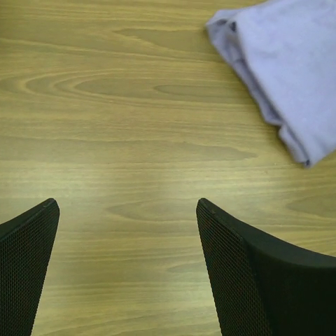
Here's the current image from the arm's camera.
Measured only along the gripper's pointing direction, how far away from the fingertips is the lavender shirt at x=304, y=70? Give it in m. 0.236
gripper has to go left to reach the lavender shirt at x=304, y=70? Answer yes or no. no
